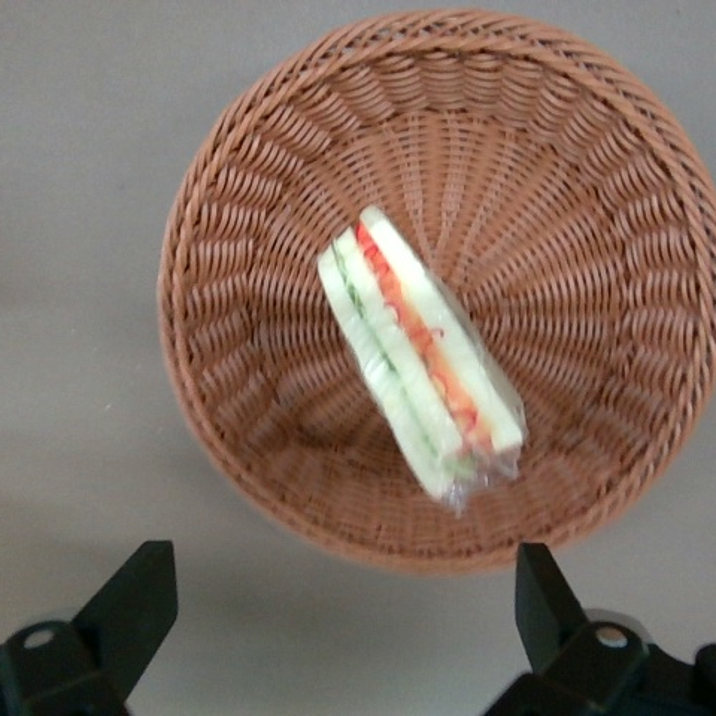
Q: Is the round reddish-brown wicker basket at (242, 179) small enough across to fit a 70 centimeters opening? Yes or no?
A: Yes
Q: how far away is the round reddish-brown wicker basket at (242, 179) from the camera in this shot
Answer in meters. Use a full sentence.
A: Relative to the camera, the round reddish-brown wicker basket at (242, 179) sits at a depth of 0.295 meters.
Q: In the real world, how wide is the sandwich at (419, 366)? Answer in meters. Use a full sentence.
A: From the image, the width of the sandwich at (419, 366) is estimated at 0.054 meters.
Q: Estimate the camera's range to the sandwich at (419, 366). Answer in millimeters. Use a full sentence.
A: The sandwich at (419, 366) is at a depth of 257 millimeters.
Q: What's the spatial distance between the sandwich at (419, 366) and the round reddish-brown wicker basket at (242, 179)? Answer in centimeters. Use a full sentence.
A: The distance of the sandwich at (419, 366) from the round reddish-brown wicker basket at (242, 179) is about 13.6 centimeters.
